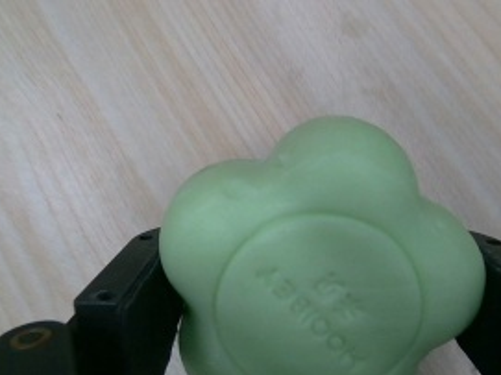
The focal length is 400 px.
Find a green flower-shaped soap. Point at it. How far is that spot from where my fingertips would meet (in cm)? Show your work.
Where the fingertips would meet: at (304, 244), depth ≈ 11.2 cm
Green flower-shaped soap: at (324, 268), depth ≈ 6.6 cm
Ahead = object depth - fingertip depth = 6.6 - 11.2 = -4.6 cm
Right of the fingertips ≈ 0.0 cm
Down from the fingertips ≈ 0.1 cm
Total distance = √(ahead² + right² + down²) = √((-4.6)² + 0.0² + 0.1²) = 4.6 cm
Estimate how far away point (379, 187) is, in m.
0.07
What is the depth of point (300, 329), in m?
0.07
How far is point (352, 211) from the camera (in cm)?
6.5
